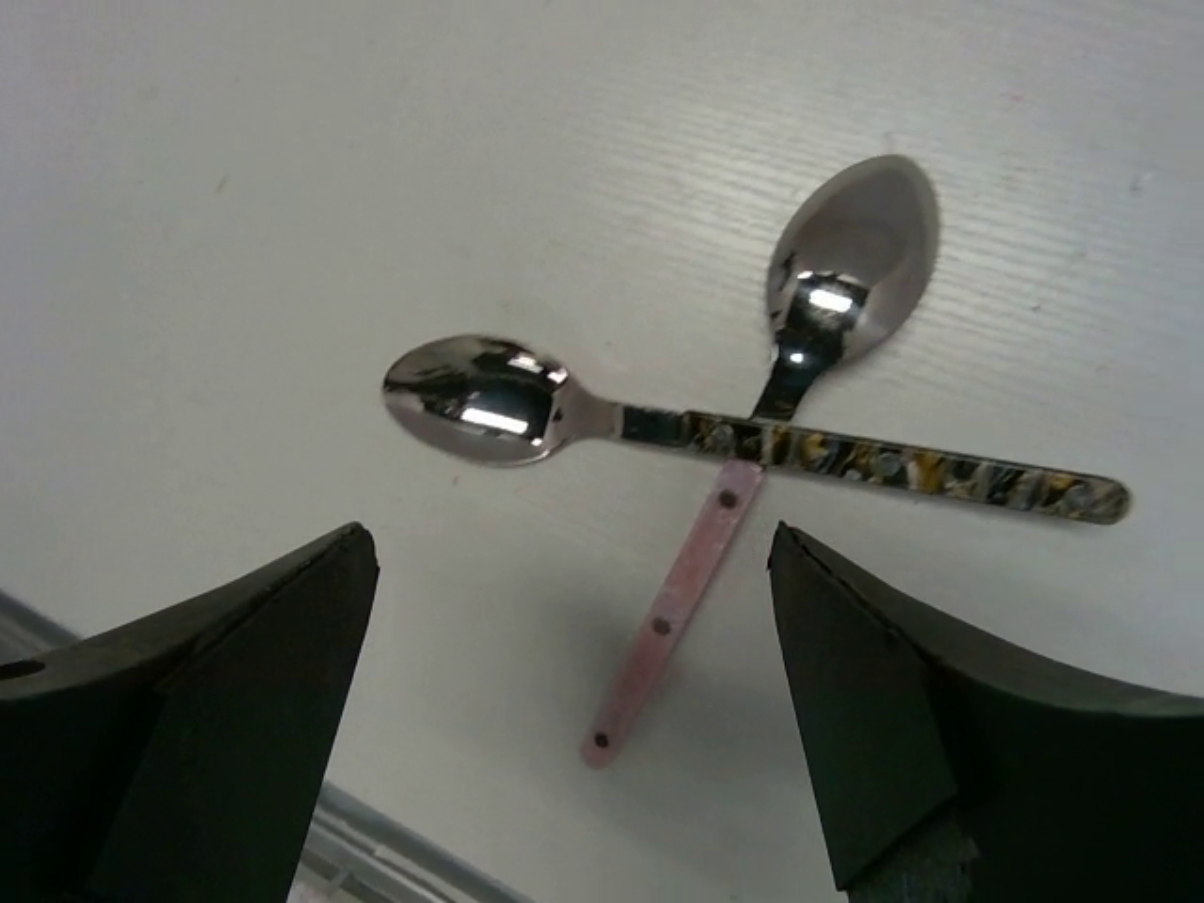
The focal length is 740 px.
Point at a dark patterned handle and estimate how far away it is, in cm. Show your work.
Pixel: (1005, 484)
Endpoints: (623, 420), (1130, 505)
Apparent size = √((1130 - 623)² + (505 - 420)²) = 514 px
Actual size ≈ 13.4 cm
Distance from the camera = focal length · actual size / apparent size = 740 · 13.4 / 514 = 19.3 cm
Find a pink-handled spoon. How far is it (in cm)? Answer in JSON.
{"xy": [855, 254], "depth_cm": 20.5}
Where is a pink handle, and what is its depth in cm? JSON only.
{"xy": [738, 484], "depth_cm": 21.9}
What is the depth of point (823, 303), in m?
0.208
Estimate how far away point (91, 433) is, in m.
0.306
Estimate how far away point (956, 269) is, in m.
0.206
